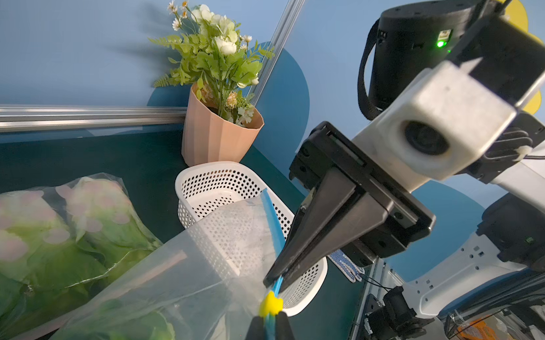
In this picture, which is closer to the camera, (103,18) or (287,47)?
(103,18)

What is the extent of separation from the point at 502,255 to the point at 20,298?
2.043 ft

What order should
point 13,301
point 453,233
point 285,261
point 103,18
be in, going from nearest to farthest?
point 285,261 < point 13,301 < point 103,18 < point 453,233

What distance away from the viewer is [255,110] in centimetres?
61.5

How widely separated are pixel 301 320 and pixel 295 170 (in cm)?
38.9

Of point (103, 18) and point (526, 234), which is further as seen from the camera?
point (103, 18)

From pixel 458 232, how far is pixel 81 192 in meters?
0.93

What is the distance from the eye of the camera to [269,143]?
87.9 cm

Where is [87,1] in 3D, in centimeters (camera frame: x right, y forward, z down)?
(-29.4, 37.6, -25.0)

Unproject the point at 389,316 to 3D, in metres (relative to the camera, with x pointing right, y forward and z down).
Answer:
(0.257, 0.463, 0.302)

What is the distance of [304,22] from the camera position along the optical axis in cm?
74.0

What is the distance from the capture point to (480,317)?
661 mm

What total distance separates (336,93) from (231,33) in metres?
0.39

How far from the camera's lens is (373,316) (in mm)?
506

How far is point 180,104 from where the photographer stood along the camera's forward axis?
0.64 m

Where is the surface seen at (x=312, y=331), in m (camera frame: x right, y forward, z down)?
(0.085, 0.438, 0.320)

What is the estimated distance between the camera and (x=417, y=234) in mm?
144

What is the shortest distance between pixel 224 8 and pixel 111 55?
27.8cm

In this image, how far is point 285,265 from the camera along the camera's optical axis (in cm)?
13.1

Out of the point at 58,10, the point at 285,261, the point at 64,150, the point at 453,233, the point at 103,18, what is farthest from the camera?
the point at 453,233

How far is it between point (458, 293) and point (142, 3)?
75.5cm

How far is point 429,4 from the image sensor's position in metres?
0.16

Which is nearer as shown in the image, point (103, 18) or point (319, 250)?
point (319, 250)
